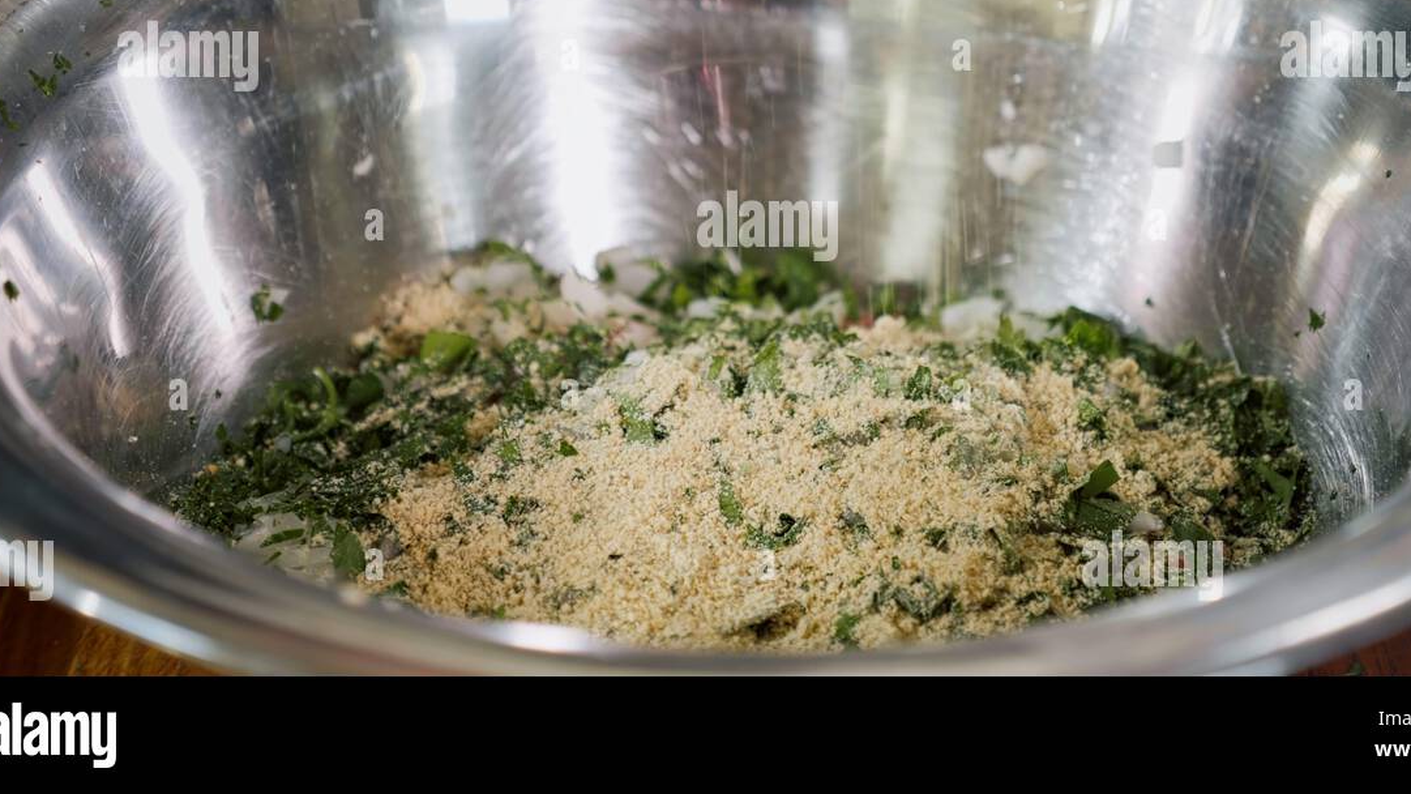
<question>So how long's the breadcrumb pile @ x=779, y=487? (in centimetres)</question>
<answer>Around 15 cm.</answer>
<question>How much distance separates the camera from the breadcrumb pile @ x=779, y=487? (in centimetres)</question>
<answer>Around 42 cm.</answer>
